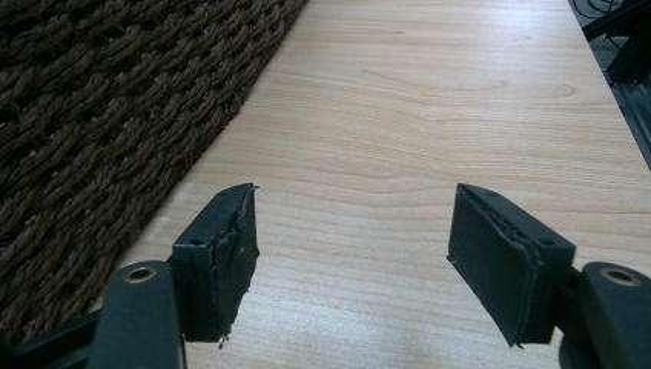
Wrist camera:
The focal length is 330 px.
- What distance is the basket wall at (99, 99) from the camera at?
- About 13.5 cm from the camera.
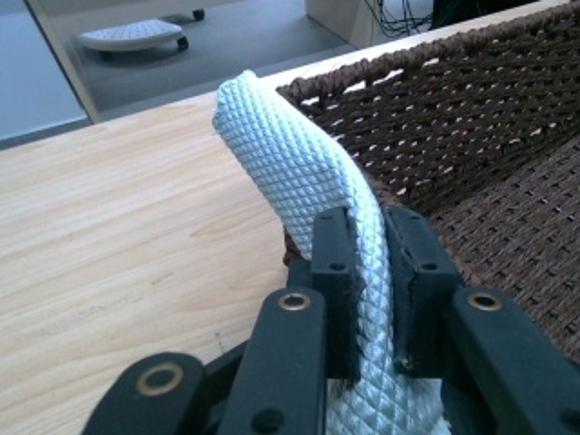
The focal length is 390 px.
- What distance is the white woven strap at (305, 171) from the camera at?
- About 13.1 cm from the camera.
